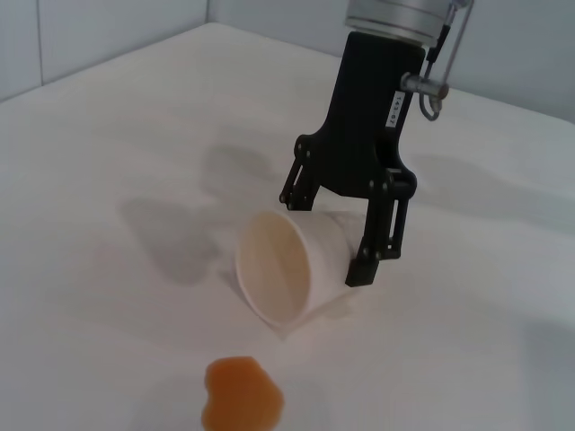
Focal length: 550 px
Need depth of the table @ 108,297 from the camera. Reply in plain English.
The range from the camera to the table @ 108,297 is 349 mm.

If I'm looking through this camera, how far away is the point at 66,285? Reply in plain English.
The point at 66,285 has a depth from the camera of 352 mm.

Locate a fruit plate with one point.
I can't answer that: there isn't a fruit plate in the photo.

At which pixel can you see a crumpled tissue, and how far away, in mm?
This photo doesn't show any crumpled tissue.

Find the depth of the point at 14,14. Reply in plain English.
The estimated depth of the point at 14,14 from the camera is 518 mm.

Please tell me the depth of the white cup as seen from the camera. Reply in plain English.
Relative to the camera, the white cup sits at a depth of 358 mm.

